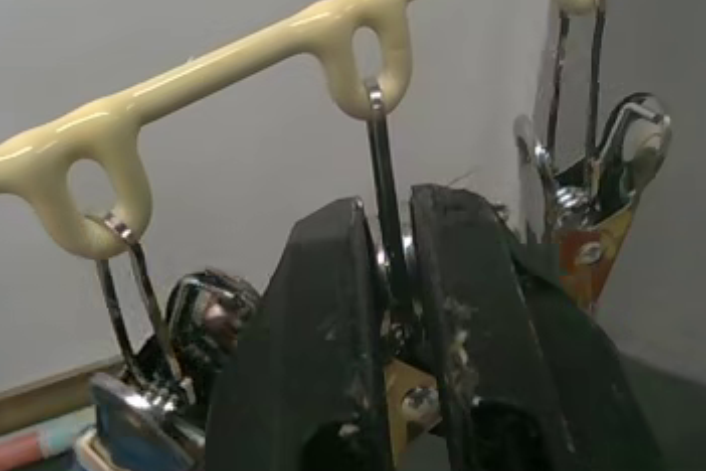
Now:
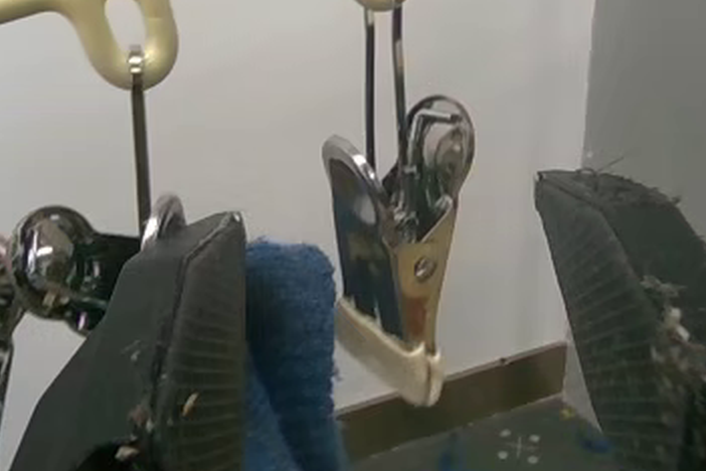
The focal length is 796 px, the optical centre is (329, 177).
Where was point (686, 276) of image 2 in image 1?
on the gripper
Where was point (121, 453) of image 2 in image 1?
on the gripper
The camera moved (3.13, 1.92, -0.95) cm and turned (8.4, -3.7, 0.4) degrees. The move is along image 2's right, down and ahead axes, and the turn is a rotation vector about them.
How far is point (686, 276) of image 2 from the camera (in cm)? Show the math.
Same point in image 1: it moves with the camera, so can't triangulate
Depth ≈ 7.4 cm
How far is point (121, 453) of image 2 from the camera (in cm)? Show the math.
Same point in image 1: it moves with the camera, so can't triangulate
Depth ≈ 6.6 cm
